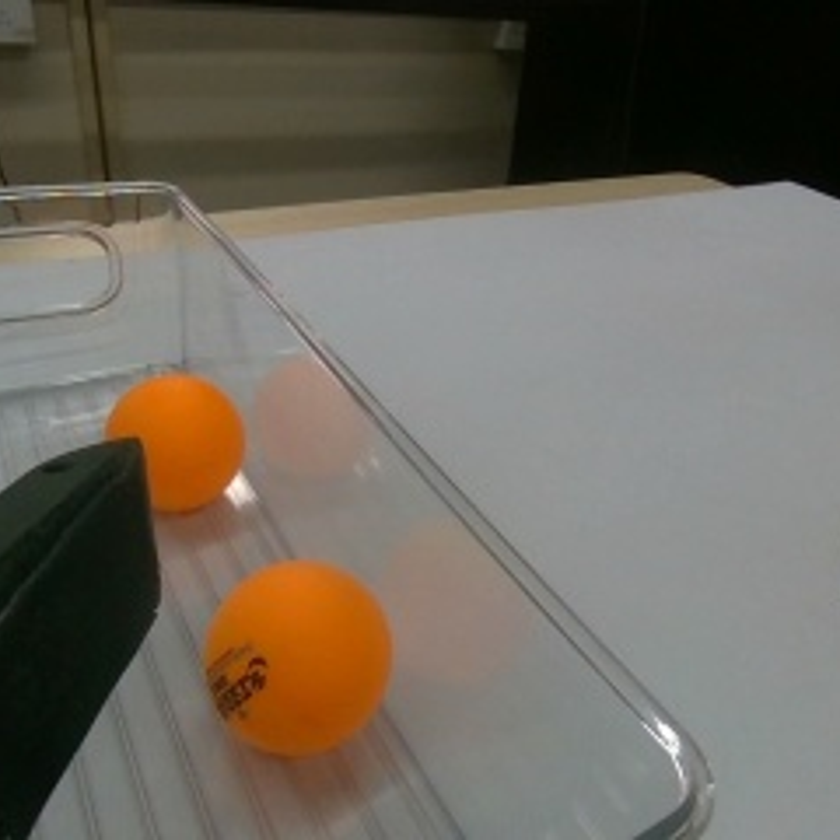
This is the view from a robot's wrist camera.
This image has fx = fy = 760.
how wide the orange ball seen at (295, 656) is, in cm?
The span of the orange ball seen at (295, 656) from edge to edge is 4 cm.
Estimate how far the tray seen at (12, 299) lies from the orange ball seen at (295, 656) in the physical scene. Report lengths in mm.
The tray seen at (12, 299) lies at a distance from the orange ball seen at (295, 656) of about 202 mm.
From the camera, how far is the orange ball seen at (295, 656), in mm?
The distance between the lens and the orange ball seen at (295, 656) is 152 mm.
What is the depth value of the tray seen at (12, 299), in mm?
From where the picture was taken, the tray seen at (12, 299) is about 280 mm away.
